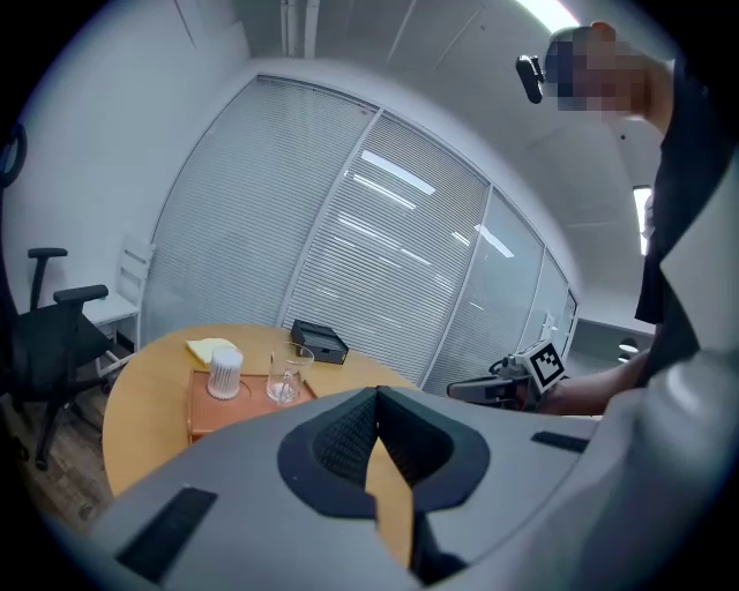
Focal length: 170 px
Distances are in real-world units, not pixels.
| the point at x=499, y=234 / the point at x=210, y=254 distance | 216.4 cm |
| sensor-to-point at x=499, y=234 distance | 129.4 cm |
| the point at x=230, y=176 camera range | 77.2 cm |
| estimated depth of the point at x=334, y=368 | 65.6 cm |
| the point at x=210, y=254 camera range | 80.5 cm |
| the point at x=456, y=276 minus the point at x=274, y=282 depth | 28.7 cm |
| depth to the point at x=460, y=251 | 119.9 cm |
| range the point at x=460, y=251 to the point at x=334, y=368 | 116.1 cm |
